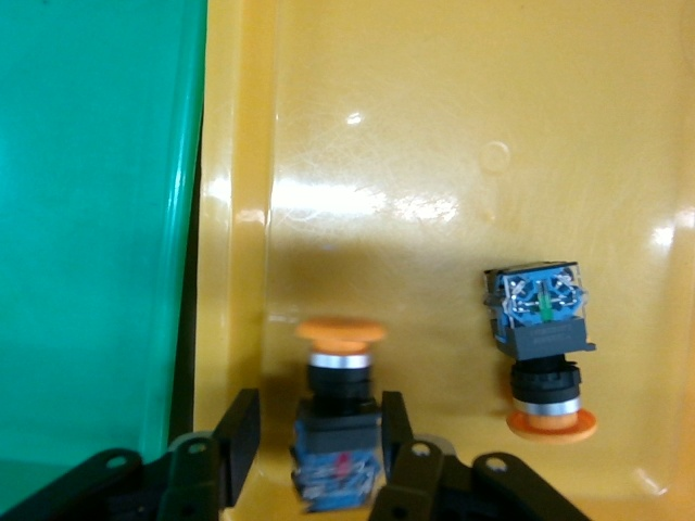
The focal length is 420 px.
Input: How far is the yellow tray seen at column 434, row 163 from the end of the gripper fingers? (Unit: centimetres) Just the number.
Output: 12.6
